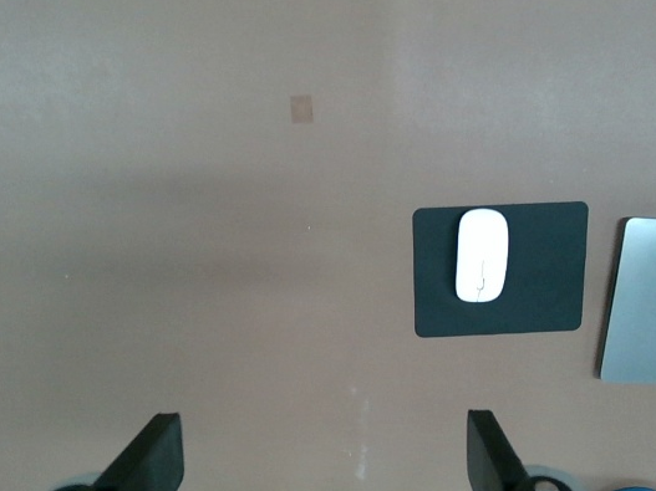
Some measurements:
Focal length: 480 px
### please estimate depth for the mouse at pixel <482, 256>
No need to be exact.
From the lens, the mouse at pixel <482, 256> is about 559 mm away.

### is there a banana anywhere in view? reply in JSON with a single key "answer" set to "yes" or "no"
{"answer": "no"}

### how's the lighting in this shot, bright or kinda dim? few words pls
Slightly dim, soft indoor light

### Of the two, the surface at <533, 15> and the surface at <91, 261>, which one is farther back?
Looking at the surface at <533, 15> and the surface at <91, 261>, the one further back is the surface at <91, 261>.

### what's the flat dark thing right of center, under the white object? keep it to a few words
A dark mouse pad

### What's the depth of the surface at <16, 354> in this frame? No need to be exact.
The scene depth at the surface at <16, 354> is 626 mm.

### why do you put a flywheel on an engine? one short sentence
It stores rotational energy to smooth out the engine's uneven power pulses.

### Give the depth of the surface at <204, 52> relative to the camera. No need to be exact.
Along the camera's viewing axis, the surface at <204, 52> is 530 mm out.

